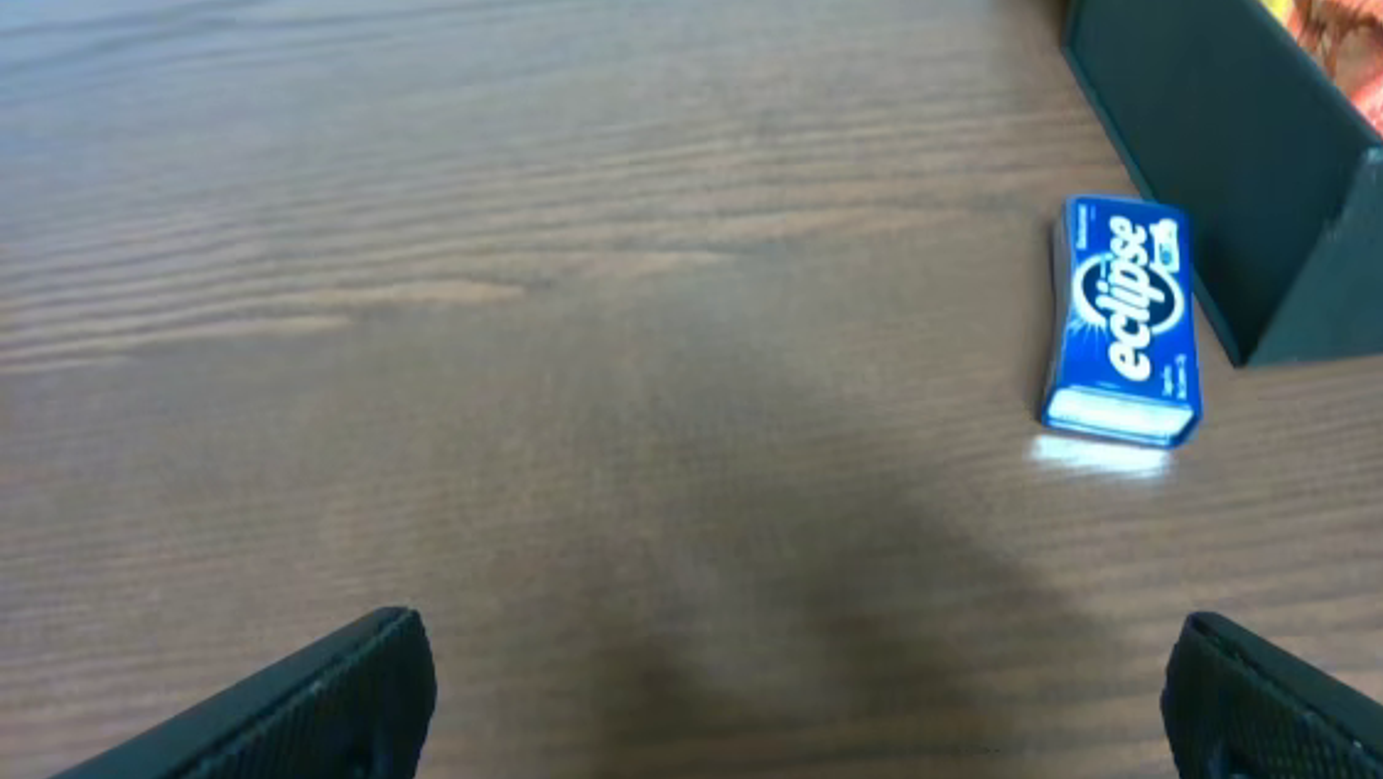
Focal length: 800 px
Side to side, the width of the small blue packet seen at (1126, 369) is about 3.7 centimeters.
